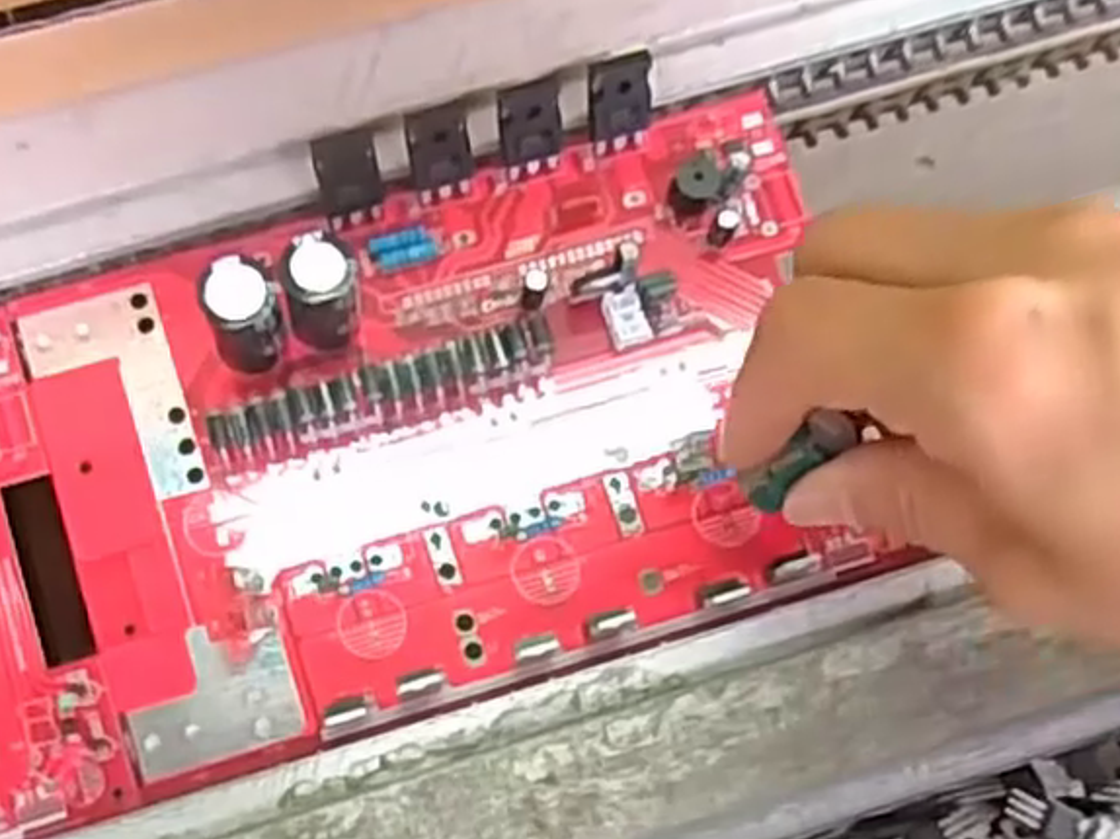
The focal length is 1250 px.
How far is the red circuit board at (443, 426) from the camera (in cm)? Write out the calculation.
Edge pixels: (41, 449), (806, 209)
True size ≈ 19.2 cm
Size in pixels = √((806 - 41)² + (449 - 209)²) = 802 px
Depth = focal length × true size / size in pixels = 1250 × 19.2 / 802 = 29.9 cm
